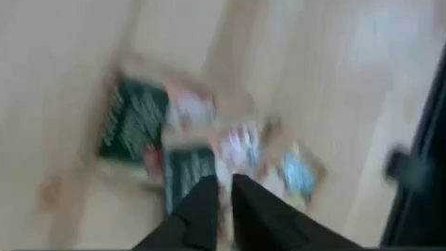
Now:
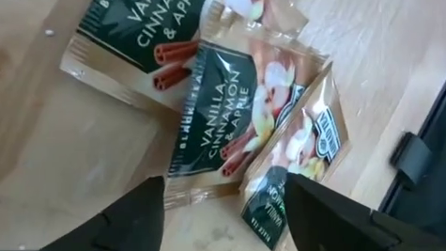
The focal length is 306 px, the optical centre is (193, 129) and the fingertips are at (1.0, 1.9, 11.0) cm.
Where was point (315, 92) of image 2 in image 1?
[274, 146]
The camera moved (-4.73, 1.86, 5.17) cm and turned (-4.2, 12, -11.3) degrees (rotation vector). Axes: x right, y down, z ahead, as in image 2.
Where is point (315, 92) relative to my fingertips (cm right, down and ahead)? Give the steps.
In image 1: (274, 146)
Lens distortion: small
With the camera's turn undone = (274, 146) rotated by (4.2, -12, 11.3) degrees = (206, 132)
Parallax in x = 206 - 315 = -109 px
Pixels from centre = 206 - 193 = 13 px
Depth = (focal length * move right - pixels from centre * move ahead) / parallax = (306 * (-4.73) - 13 * 5.17) / (-109) = (-1447.38 - 67.21) / (-109) = -1514.59 / (-109) = 13.9 cm
Right of the camera = (x - centre x) * depth / focal length = (315 - 193) * 13.9 / 306 = 5.5 cm
Down from the camera = (y - centre y) * depth / focal length = (92 - 129) * 13.9 / 306 = -1.7 cm
Offset = (right, down, depth) - fingertips = (5.5, -1.7, 13.9) - (1.0, 1.9, 11.0) = (4.5, -3.6, 2.9) cm
Between the fingers? no
